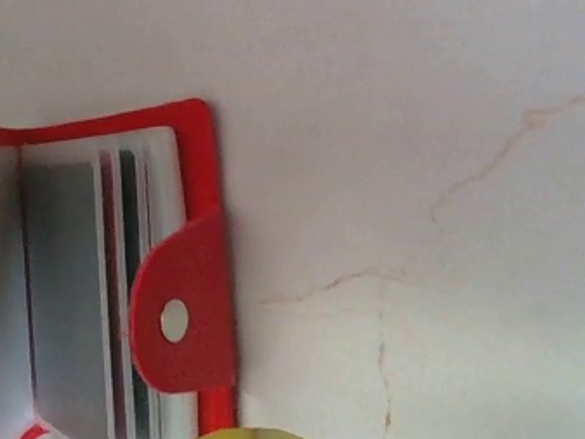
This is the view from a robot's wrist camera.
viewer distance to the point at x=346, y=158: 16.4 centimetres
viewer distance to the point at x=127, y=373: 19.9 centimetres
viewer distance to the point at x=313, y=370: 17.5 centimetres
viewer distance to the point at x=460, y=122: 14.7 centimetres
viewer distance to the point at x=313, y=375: 17.5 centimetres
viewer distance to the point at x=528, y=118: 13.9 centimetres
